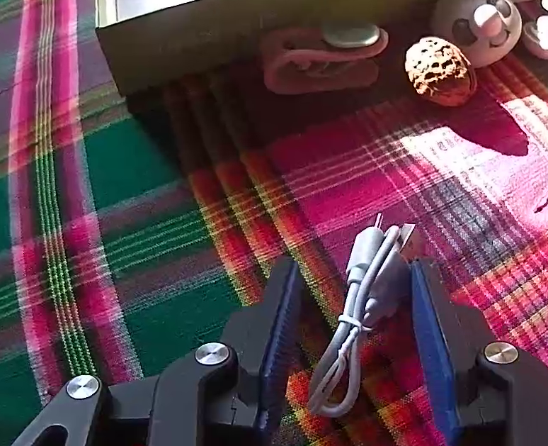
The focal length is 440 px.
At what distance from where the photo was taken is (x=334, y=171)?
15.2cm

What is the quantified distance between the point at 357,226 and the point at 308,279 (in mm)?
24

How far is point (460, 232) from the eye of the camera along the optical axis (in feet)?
0.445

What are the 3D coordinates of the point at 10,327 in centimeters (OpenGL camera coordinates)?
(-9.4, -3.9, -13.2)

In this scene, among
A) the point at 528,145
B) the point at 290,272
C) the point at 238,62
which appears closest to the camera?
the point at 290,272

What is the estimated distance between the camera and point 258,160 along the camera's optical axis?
15.6 cm

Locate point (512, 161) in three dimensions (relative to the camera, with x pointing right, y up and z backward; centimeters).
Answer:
(9.0, 2.2, -14.7)

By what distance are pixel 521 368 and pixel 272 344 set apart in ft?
0.158

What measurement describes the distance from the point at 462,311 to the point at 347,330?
0.037 meters

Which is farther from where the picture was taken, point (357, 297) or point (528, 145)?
point (528, 145)

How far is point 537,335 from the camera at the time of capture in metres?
0.116

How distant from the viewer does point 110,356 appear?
127mm

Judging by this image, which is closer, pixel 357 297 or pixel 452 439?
pixel 452 439

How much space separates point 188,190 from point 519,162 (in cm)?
12.4

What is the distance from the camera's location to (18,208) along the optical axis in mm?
155

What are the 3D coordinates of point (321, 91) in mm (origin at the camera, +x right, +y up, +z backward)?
(19, 53, -170)

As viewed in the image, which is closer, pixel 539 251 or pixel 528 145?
pixel 539 251

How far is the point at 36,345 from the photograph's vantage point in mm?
129

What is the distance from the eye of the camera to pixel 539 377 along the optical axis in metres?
0.066

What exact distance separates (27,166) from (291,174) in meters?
0.113

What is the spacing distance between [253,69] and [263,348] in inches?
5.16

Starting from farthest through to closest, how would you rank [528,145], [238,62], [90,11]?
[90,11] > [238,62] > [528,145]

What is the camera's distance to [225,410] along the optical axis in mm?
74
